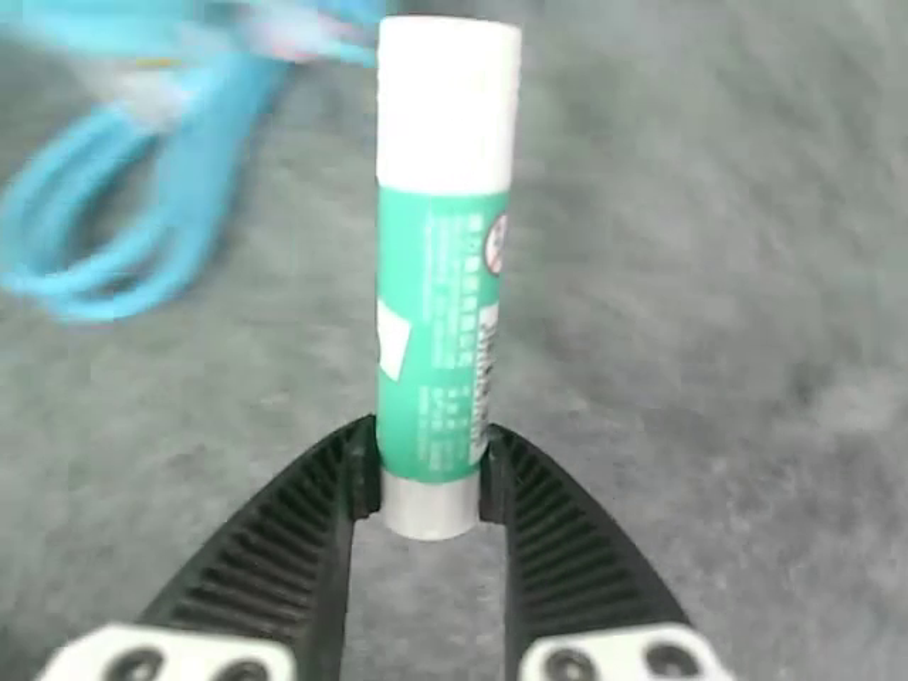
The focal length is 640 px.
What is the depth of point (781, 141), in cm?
17.9
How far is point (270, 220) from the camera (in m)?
0.17
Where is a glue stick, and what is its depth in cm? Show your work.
Location: (433, 271)
Edges: (377, 276), (498, 281)
Size in the image = sqrt((498 - 377)^2 + (281 - 276)^2) = 121 px
Actual size: about 2.1 cm
Distance = focal length * actual size / size in the image = 640 * 2.1 / 121 = 11.1 cm
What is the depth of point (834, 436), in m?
0.20
